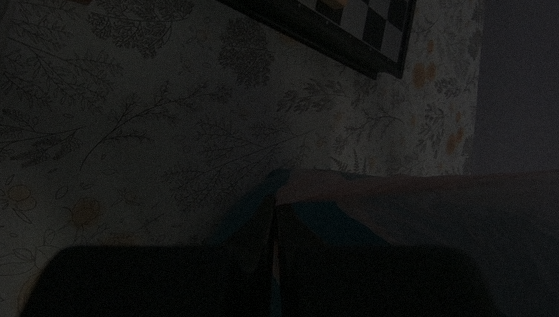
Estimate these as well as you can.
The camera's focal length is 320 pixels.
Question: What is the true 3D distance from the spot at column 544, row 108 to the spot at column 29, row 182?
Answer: approx. 80.0 cm

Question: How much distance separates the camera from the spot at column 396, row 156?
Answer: approx. 46.6 cm

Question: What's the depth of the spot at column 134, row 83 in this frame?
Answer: approx. 22.4 cm

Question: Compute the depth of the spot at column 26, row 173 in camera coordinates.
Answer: approx. 19.2 cm

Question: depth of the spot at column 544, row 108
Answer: approx. 61.1 cm

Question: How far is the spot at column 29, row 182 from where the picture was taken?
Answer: approx. 19.4 cm

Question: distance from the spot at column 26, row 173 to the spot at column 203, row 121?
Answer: approx. 12.2 cm

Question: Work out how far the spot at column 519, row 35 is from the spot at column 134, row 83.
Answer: approx. 72.2 cm

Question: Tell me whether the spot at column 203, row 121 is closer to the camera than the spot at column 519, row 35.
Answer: yes

